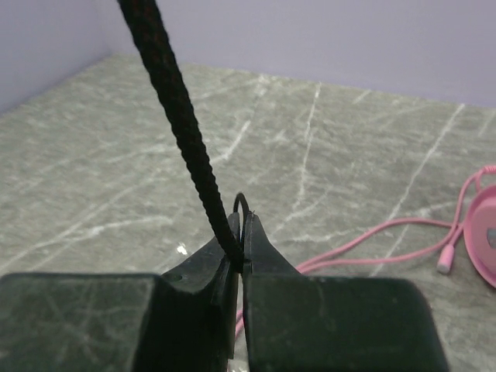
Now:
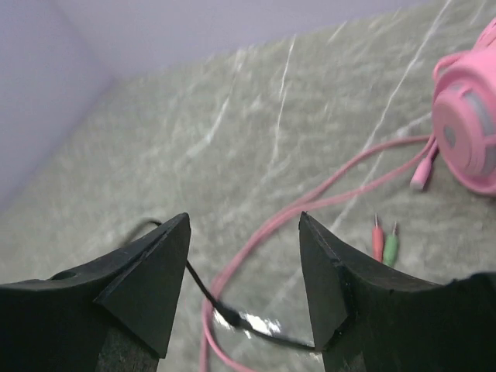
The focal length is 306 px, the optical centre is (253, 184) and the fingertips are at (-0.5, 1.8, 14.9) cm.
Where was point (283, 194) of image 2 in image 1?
[310, 240]
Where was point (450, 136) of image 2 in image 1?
[493, 238]
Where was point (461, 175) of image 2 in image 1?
[484, 271]
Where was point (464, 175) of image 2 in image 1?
[488, 272]
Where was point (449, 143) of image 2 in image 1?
[489, 244]
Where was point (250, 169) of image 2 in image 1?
[274, 204]
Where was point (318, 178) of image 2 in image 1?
[346, 234]
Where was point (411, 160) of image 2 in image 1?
[438, 242]
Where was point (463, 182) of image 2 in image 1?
[484, 277]
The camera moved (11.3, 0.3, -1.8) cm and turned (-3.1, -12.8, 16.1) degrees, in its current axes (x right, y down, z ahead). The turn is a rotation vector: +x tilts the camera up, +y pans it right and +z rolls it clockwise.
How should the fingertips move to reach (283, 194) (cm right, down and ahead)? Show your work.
Match in image 1: (310, 240)
Lens distortion: small
Without the rotation = (310, 240) rotated by (3.1, 12.8, -16.1) degrees = (396, 198)
Parallax in x = 396 − 283 = 113 px
Pixels from centre = 396 − 253 = 143 px
Depth = (focal length × move right − pixels from centre × move ahead) ÷ parallax = (306 × 11.3 − 143 × (-1.8)) ÷ 113 = (3457.8 − (-257.4)) ÷ 113 = 3715.2 ÷ 113 = 32.9 cm
Right of the camera = (x − centre x) × depth ÷ focal length = (283 − 253) × 32.9 ÷ 306 = 3.2 cm
Down from the camera = (y − centre y) × depth ÷ focal length = (194 − 184) × 32.9 ÷ 306 = 1.1 cm
From the fingertips = (right, down, depth) − fingertips = (3.2, 1.1, 32.9) − (-0.5, 1.8, 14.9) = (3.7, -0.7, 18.0) cm
Would closing now pinch that exact spot? no
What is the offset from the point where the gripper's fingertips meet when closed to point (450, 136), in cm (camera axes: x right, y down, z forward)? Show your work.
Match in image 1: (493, 238)
Lens distortion: small
Without the rotation = (493, 238) rotated by (3.1, 12.8, -16.1) degrees = (633, 136)
Parallax in x = 633 − 450 = 183 px
Pixels from centre = 633 − 253 = 380 px
Depth = (focal length × move right − pixels from centre × move ahead) ÷ parallax = (306 × 11.3 − 380 × (-1.8)) ÷ 183 = (3457.8 − (-684)) ÷ 183 = 4141.8 ÷ 183 = 22.6 cm
Right of the camera ≈ 14.7 cm
Down from the camera ≈ -3.6 cm
From the fingertips = (right, down, depth) − fingertips = (14.7, -3.6, 22.6) − (-0.5, 1.8, 14.9) = (15.2, -5.4, 7.7) cm
Would closing now pinch that exact spot? no
